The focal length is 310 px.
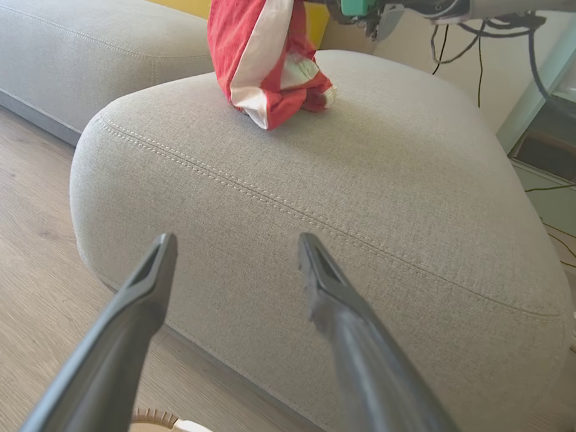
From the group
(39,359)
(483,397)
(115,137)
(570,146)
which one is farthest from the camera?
(570,146)

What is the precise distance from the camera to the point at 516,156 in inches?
51.44

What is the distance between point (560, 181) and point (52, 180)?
1.713 m

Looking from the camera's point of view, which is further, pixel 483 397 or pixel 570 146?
pixel 570 146

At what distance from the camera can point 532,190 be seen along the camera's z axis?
4.243 feet

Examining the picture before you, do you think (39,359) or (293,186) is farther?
(39,359)

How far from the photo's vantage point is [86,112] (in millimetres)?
647

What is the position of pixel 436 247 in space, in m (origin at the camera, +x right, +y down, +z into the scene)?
(0.121, 0.026, 0.272)

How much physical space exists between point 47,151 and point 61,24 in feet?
1.174

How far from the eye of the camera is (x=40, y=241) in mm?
552

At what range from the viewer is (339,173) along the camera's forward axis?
305 millimetres

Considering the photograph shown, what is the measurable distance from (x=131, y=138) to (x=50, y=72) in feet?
1.855

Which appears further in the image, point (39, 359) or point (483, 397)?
point (39, 359)

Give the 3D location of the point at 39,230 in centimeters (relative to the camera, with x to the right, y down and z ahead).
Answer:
(-51.7, 3.1, 57.3)

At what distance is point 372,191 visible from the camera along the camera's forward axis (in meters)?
0.297

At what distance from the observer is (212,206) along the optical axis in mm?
285

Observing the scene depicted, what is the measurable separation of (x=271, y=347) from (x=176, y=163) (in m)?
0.211

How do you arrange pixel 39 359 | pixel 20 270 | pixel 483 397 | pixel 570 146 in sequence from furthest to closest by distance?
pixel 570 146 > pixel 20 270 > pixel 39 359 > pixel 483 397

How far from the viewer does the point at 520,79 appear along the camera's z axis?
4.031 feet

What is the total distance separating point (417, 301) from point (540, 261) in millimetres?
121

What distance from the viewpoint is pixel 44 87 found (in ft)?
2.187

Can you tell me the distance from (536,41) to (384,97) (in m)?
1.078

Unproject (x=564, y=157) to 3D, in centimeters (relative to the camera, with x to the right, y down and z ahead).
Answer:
(104.0, -22.2, 125.4)
